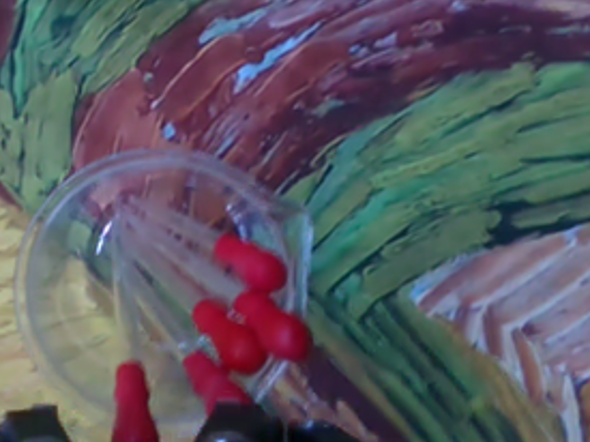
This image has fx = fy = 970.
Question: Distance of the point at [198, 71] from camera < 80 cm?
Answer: yes

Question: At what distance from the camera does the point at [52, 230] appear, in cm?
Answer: Around 38.4 cm.

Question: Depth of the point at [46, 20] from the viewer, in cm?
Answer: It's roughly 38.1 cm from the lens.

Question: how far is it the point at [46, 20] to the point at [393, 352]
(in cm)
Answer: Just about 19.3 cm.

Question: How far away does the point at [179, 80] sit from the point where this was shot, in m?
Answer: About 0.387 m from the camera.

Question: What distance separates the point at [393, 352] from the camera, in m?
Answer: Depth: 0.399 m.

